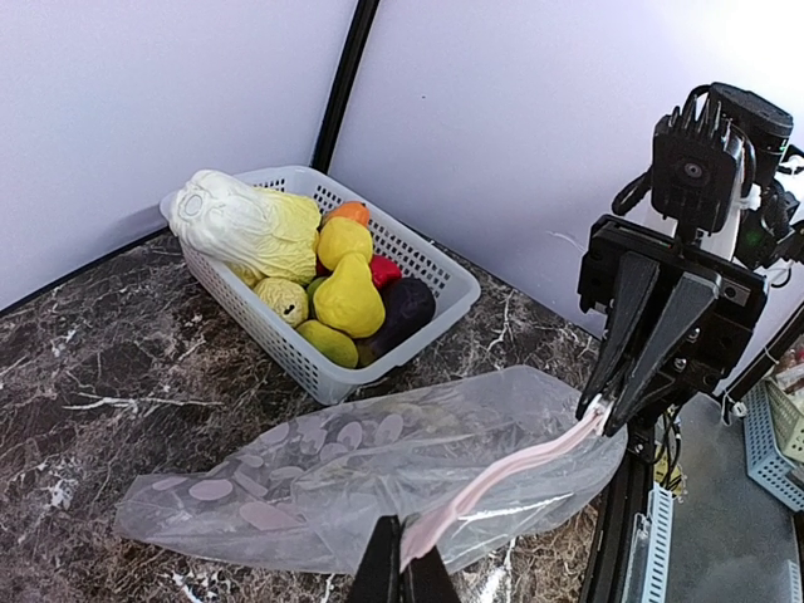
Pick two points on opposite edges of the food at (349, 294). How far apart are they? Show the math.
Real span: about 7.1 cm
Endpoints: (328, 277), (382, 321)
Span in pixels = sqrt((382 - 328)^2 + (321 - 277)^2) = 70 px
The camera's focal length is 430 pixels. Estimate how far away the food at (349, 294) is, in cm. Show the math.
Distance from the camera = focal length * real span / span in pixels = 430 * 7.1 / 70 = 43.6 cm
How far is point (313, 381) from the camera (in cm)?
41.4
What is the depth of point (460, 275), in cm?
53.8
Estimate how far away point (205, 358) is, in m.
0.443
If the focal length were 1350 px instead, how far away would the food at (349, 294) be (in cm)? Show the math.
Distance from the camera = focal length * real span / span in pixels = 1350 * 7.1 / 70 = 136.9 cm
